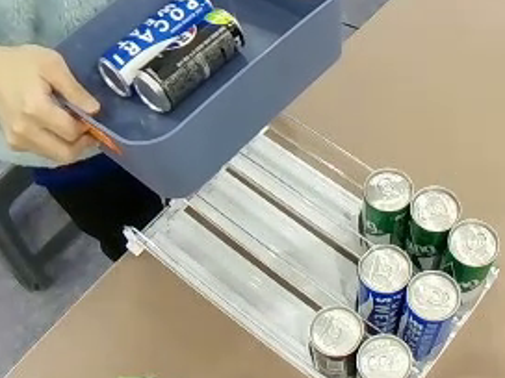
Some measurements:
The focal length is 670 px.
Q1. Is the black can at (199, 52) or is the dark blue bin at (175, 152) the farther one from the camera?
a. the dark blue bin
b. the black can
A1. b

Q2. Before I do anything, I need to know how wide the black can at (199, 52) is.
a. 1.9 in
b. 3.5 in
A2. a

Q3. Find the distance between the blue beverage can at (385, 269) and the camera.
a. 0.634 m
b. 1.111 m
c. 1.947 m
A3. a

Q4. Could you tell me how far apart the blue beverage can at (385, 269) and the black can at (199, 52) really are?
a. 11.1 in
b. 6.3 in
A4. a

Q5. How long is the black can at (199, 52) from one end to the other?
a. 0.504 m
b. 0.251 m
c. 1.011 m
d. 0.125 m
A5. d

